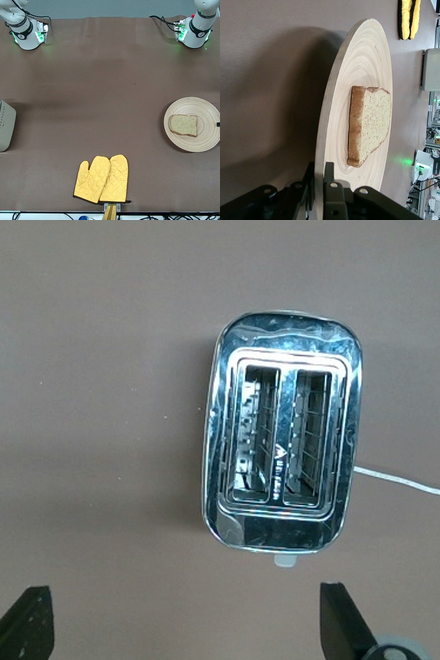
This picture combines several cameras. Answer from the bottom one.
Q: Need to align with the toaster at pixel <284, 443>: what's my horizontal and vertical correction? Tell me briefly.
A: Adjust 8.4 cm right and 0.8 cm up.
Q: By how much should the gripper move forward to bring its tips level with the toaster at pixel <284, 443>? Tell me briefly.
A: I'd say 30.6 cm.
